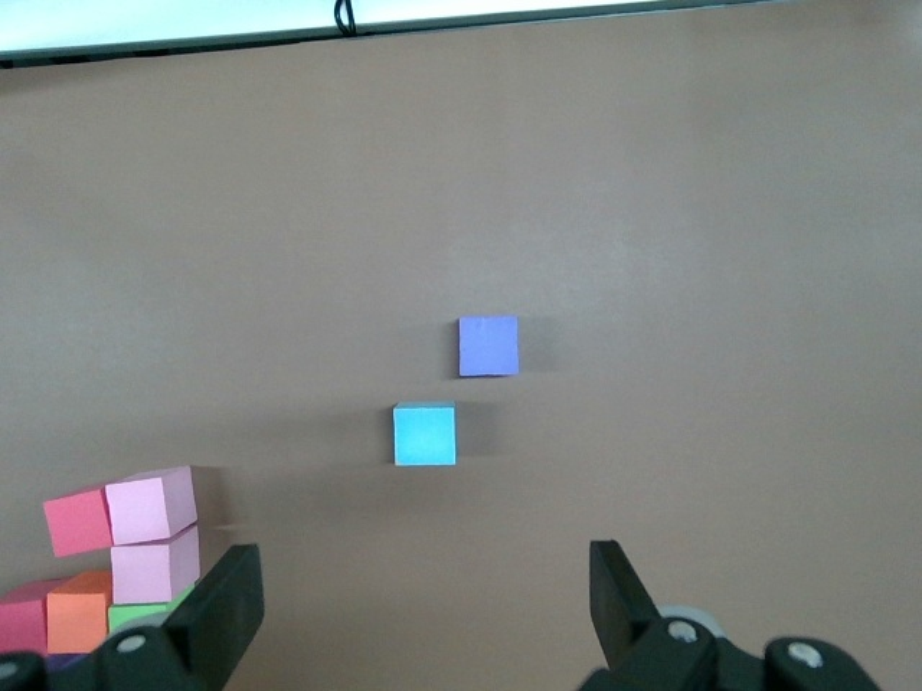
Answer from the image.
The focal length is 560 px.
Suppose the purple block @ [487, 339] stays put and the pink block @ [151, 572] gets nudged away from it. Seen from the camera, does the pink block @ [151, 572] slide left or right? left
Looking through the camera, which side of the purple block @ [487, 339] does the pink block @ [151, 572] not sit on, left or right? right
If this photo were flipped upside down, would the pink foam cube @ [23, 612] appear above the purple block @ [487, 339]? yes
